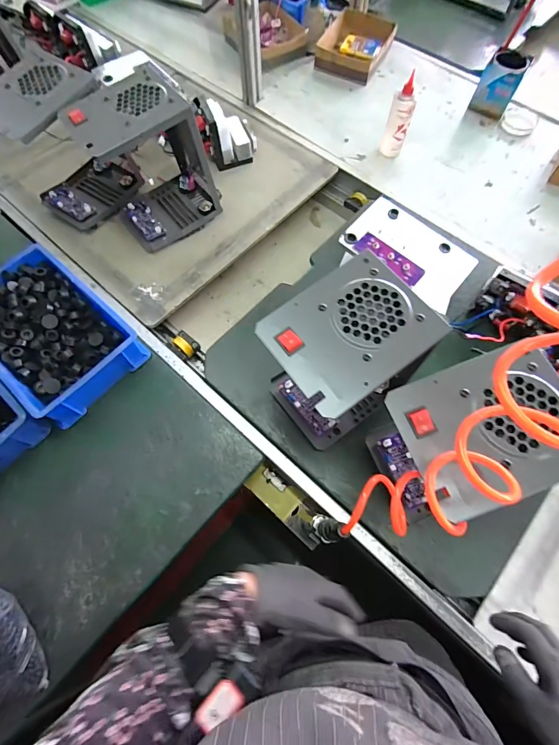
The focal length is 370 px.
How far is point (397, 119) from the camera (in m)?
0.829
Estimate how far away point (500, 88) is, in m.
0.912
